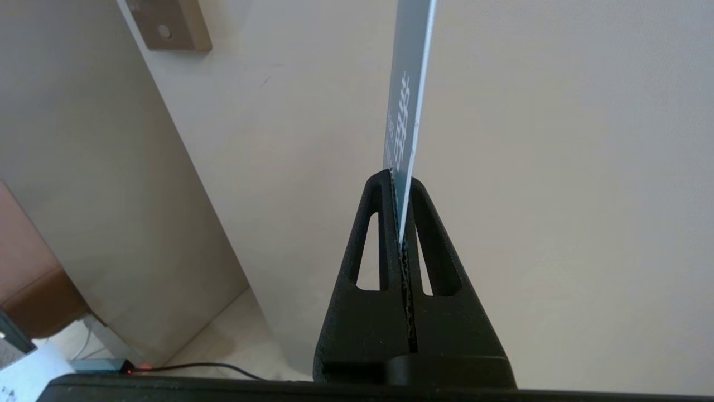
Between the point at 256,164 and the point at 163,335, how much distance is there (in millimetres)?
729

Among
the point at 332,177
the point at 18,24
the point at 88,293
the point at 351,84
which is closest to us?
the point at 351,84

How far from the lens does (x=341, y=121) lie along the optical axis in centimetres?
40.3

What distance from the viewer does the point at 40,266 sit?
718mm

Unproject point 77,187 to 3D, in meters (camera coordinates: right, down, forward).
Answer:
(-0.563, -0.029, 0.718)

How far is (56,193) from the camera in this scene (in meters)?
0.690

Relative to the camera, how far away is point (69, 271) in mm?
734

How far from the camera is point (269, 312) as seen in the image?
31.04 inches

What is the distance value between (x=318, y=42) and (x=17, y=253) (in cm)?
80.7

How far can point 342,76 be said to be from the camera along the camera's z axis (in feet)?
1.205

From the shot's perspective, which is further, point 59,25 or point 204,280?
point 204,280

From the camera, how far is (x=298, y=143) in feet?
1.462

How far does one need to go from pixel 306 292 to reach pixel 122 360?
0.656 metres

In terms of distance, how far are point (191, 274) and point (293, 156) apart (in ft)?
2.301

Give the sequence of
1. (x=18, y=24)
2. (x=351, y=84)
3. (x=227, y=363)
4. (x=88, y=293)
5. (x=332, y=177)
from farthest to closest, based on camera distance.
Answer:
(x=227, y=363)
(x=88, y=293)
(x=18, y=24)
(x=332, y=177)
(x=351, y=84)

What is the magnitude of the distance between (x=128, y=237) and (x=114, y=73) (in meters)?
0.359

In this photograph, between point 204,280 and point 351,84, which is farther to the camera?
point 204,280

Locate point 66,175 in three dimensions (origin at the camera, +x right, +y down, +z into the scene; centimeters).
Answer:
(-56.8, -5.3, 69.6)

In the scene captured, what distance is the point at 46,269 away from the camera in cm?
71.5

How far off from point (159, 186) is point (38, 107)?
277 mm

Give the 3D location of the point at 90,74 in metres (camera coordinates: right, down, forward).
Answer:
(-0.515, -0.247, 0.688)

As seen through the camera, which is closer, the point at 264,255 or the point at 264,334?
the point at 264,255

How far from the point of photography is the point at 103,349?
3.365ft
